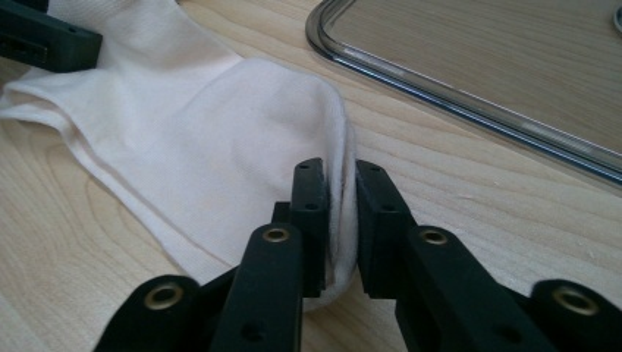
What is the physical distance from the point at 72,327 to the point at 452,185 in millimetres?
139

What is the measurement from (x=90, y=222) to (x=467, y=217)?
0.460 feet

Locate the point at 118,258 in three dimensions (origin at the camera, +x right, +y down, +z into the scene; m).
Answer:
(-0.069, 0.030, 0.113)

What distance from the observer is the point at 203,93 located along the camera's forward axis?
0.140 metres

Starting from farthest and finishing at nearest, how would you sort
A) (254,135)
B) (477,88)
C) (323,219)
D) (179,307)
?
1. (477,88)
2. (254,135)
3. (323,219)
4. (179,307)

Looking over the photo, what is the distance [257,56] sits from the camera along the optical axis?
0.534 feet

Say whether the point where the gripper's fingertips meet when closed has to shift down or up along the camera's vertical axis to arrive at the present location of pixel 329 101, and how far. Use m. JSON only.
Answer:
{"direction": "up", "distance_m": 0.032}

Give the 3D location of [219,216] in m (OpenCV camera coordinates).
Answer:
(-0.029, 0.013, 0.102)

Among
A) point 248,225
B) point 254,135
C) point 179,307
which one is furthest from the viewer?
point 254,135

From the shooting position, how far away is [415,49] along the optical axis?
0.518 ft

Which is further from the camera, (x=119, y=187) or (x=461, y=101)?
(x=461, y=101)

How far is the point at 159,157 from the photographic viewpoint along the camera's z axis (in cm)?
12.1

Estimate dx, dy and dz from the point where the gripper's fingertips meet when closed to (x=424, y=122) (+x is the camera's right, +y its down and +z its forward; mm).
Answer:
(40, -29, 23)

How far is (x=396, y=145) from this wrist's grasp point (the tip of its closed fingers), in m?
0.037

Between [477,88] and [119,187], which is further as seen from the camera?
[477,88]

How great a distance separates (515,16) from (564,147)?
83 mm

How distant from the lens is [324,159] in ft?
0.355

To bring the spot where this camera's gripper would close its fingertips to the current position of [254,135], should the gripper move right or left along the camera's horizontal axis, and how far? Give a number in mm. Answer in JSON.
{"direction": "left", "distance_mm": 30}

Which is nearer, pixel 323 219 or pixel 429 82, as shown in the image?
pixel 323 219

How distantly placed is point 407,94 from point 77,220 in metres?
0.146

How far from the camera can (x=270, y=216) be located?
101 millimetres

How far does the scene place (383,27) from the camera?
168mm

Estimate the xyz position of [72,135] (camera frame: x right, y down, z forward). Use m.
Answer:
(-0.096, -0.016, 0.128)

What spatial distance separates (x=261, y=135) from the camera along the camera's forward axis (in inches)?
4.77

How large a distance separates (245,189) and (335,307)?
0.048m

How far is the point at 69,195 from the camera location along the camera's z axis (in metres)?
0.128
